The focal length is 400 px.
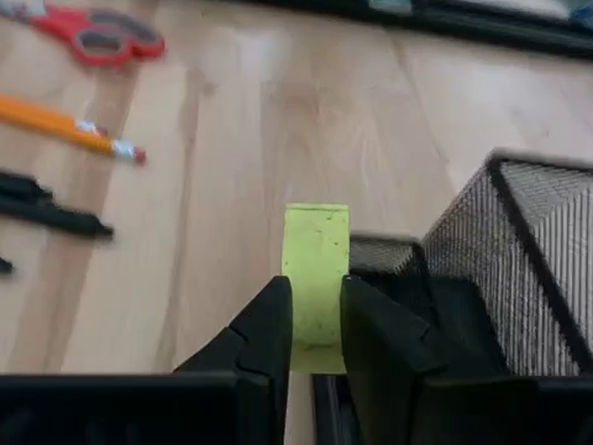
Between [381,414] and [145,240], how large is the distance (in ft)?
0.566

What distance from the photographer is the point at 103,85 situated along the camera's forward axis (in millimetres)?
278

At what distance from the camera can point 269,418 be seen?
60mm

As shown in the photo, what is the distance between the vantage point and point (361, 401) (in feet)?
0.273

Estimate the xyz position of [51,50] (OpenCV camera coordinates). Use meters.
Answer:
(-0.184, -0.129, 0.289)

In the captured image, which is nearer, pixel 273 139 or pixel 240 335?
pixel 240 335

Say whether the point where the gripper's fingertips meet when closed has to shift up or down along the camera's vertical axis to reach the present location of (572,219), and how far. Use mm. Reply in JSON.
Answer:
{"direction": "up", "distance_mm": 20}

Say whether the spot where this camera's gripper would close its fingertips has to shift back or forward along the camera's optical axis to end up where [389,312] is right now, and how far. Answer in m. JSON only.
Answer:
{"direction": "back", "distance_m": 0.029}

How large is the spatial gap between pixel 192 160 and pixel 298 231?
0.164 m

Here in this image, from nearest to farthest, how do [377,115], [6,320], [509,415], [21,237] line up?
[509,415] → [6,320] → [21,237] → [377,115]

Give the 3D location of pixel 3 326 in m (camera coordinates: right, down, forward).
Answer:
(-0.131, 0.047, 0.170)

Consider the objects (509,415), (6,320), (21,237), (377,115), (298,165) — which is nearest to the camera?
(509,415)

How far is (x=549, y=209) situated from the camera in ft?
0.506

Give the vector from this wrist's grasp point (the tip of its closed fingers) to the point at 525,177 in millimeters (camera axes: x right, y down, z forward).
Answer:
(85, -37, 51)

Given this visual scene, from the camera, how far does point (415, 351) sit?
6.5 cm

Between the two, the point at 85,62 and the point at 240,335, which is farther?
the point at 85,62

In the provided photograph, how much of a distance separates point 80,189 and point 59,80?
10.4 cm

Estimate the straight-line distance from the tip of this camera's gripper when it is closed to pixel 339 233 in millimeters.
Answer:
18

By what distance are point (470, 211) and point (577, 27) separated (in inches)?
19.11

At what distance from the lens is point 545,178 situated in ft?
0.532

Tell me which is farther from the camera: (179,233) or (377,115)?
(377,115)

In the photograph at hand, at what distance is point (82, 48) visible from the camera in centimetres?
28.4

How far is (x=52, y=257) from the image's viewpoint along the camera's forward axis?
0.637 ft

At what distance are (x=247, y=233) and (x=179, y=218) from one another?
40 millimetres

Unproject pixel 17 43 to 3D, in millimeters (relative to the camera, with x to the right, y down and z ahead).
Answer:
(-207, -133, 284)

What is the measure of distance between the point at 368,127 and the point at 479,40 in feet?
0.773

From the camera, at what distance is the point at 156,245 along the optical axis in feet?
0.698
